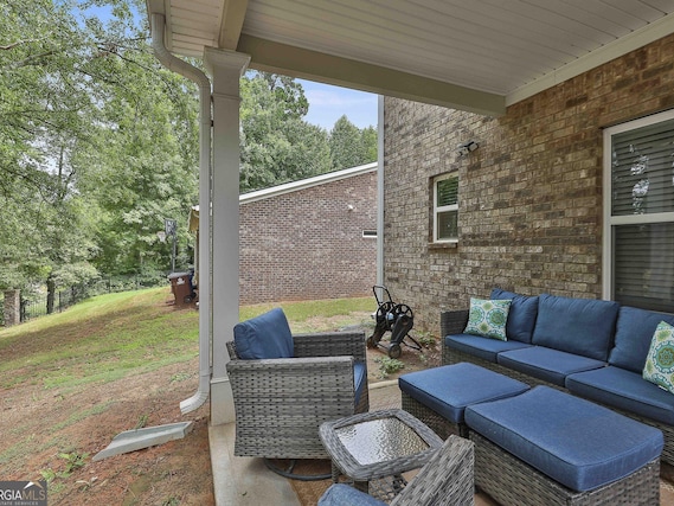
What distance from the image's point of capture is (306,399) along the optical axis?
6.75ft

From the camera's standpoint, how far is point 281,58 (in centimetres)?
301

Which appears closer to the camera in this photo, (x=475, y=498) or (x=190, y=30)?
(x=475, y=498)

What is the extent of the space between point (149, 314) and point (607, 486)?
28.8ft

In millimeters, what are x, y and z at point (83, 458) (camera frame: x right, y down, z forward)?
(-1695, 1376, 2443)

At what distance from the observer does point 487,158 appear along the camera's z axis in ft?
14.0

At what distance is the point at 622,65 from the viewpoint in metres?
2.90

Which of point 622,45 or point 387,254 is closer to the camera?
point 622,45

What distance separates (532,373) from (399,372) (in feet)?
5.17

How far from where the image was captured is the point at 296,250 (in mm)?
9833

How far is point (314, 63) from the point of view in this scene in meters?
3.12

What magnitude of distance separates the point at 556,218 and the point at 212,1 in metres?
3.46

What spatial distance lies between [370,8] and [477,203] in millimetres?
2683

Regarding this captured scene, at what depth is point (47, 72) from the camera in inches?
229

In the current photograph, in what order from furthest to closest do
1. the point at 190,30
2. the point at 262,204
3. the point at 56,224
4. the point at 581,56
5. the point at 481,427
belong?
1. the point at 262,204
2. the point at 56,224
3. the point at 581,56
4. the point at 190,30
5. the point at 481,427

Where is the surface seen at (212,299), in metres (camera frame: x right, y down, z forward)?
(-0.96, 0.36, 2.79)

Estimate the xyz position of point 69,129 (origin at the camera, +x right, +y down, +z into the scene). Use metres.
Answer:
(-4.67, -2.15, 6.39)

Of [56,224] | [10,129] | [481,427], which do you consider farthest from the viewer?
[56,224]

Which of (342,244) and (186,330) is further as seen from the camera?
(342,244)

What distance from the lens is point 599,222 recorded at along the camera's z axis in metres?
3.10

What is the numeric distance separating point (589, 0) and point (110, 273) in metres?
15.6

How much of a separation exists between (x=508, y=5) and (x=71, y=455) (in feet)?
14.2

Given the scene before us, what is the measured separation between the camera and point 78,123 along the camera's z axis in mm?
6314
